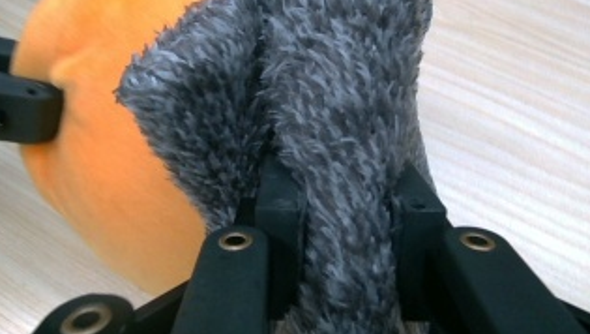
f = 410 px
Euclidean the grey cloth seen at x=341, y=85–the orange plush seen at x=117, y=158	8.6 cm
point x=379, y=199 to point x=549, y=196 dist	17.4 cm
lens-to-grey cloth seen at x=341, y=85 distance	7.7 cm
range delta point x=549, y=196 minus the orange plush seen at x=117, y=158	7.7 cm
point x=34, y=235 depth from viewpoint	19.6 cm
Distance (point x=257, y=246, point x=251, y=160)	2.7 cm
